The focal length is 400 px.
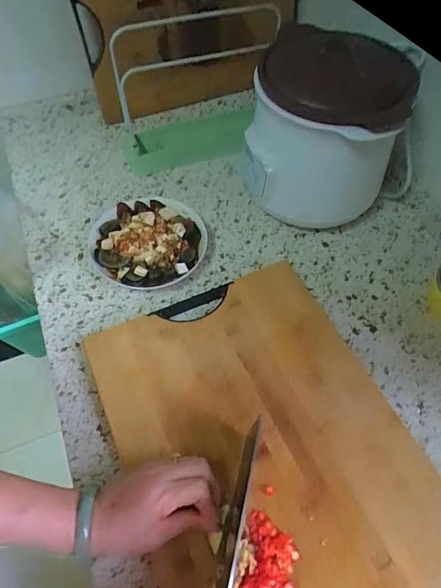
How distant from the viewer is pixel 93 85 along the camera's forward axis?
28.97 inches

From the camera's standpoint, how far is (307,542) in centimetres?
37.9

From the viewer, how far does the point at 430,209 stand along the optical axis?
1.990ft

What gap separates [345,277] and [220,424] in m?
0.28

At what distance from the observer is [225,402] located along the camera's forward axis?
0.45 m

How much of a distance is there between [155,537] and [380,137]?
47.9cm

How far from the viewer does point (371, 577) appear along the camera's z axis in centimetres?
36.1

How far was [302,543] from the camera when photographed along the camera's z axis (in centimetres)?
37.8

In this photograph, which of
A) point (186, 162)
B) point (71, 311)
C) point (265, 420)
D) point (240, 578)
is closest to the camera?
point (240, 578)

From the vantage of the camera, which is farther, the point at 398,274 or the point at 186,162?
the point at 186,162

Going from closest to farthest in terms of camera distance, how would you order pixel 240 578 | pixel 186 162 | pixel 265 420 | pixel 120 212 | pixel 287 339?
pixel 240 578 → pixel 265 420 → pixel 287 339 → pixel 120 212 → pixel 186 162

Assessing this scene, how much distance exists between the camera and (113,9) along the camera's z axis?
2.091ft

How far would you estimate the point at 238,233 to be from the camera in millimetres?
626

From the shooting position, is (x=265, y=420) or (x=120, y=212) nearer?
(x=265, y=420)

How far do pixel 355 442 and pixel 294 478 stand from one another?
0.07m

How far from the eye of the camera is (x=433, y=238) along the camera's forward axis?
61.4cm

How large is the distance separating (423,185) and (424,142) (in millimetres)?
72

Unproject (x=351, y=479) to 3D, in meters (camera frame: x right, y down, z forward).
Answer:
(0.133, 0.188, 0.405)

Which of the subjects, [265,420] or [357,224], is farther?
[357,224]

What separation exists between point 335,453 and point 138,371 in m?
0.24

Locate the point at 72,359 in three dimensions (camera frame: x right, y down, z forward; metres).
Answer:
(-0.189, 0.083, 0.509)

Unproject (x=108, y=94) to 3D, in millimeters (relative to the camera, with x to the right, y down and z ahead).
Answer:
(-201, -357, 713)

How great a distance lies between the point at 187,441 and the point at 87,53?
2.166ft
